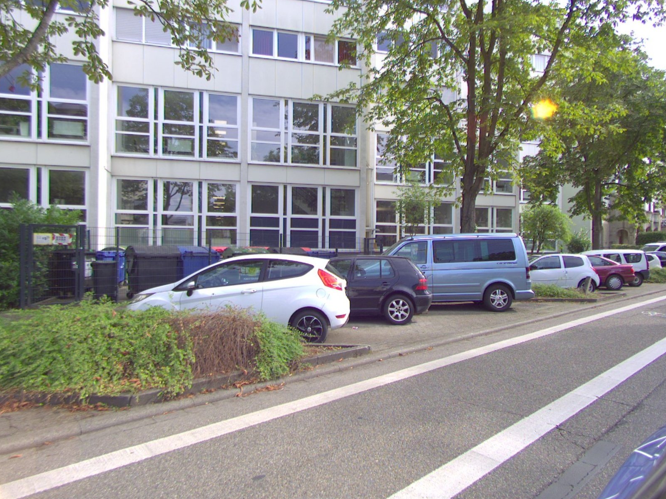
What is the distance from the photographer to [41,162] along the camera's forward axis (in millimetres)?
14274

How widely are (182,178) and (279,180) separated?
413 cm

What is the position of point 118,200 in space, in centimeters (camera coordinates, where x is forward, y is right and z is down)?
(1778, -940, -207)

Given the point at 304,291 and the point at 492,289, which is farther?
the point at 492,289

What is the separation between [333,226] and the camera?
19013 millimetres

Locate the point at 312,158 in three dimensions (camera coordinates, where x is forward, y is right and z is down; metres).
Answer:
(19.10, -0.98, -4.05)

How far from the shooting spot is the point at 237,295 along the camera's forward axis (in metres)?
6.60

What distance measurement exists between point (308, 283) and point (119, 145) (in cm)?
1515

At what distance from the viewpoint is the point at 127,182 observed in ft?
62.3

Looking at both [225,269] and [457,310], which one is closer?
[225,269]

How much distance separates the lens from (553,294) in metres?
13.2

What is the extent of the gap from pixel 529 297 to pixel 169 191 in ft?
58.2

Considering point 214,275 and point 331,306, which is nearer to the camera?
point 331,306

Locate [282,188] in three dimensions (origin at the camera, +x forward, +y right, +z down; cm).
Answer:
(2062, -253, -292)

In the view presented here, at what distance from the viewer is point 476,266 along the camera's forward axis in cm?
1078

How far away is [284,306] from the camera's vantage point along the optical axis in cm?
658

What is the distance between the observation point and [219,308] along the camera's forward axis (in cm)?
658

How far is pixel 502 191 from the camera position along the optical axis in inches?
1092

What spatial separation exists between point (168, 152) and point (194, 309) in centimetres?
1346

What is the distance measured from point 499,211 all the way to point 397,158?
13502 mm

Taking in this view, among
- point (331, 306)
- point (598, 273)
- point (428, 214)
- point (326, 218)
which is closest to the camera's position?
point (331, 306)

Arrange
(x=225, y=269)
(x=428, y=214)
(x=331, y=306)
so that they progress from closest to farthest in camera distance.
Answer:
(x=331, y=306)
(x=225, y=269)
(x=428, y=214)

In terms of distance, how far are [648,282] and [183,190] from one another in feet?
77.0
